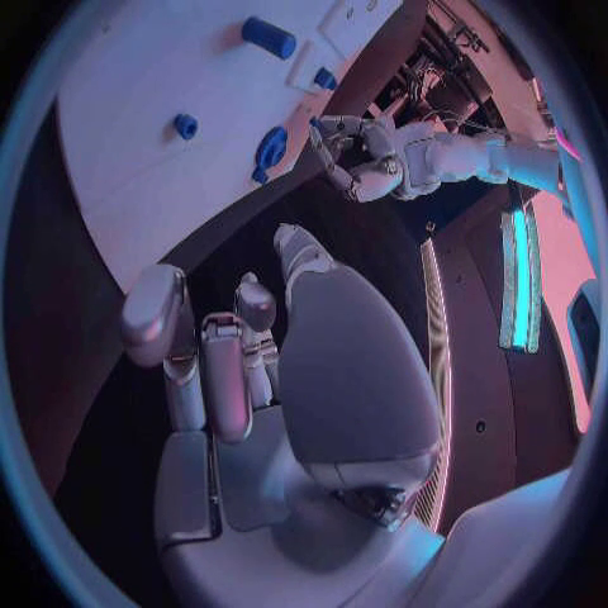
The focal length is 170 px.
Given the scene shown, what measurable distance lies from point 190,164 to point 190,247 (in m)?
0.13

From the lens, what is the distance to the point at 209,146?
0.12m

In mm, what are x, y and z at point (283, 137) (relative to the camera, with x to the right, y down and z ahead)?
(-24, -196, 207)

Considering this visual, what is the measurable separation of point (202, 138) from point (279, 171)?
242 mm

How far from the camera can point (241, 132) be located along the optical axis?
0.478 feet

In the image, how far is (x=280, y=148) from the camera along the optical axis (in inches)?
8.55

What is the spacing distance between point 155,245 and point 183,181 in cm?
6.3

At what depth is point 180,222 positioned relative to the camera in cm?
16.0

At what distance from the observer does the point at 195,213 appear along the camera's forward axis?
17.7 centimetres

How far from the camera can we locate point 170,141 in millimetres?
84

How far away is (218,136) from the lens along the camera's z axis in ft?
0.41

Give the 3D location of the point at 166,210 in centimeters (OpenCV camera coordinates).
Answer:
(-13.0, -7.3, 12.9)

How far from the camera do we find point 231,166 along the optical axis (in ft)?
0.58

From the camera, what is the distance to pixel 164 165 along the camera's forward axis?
9.4 centimetres

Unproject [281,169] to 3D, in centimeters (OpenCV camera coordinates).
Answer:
(-3.7, -23.0, 32.3)
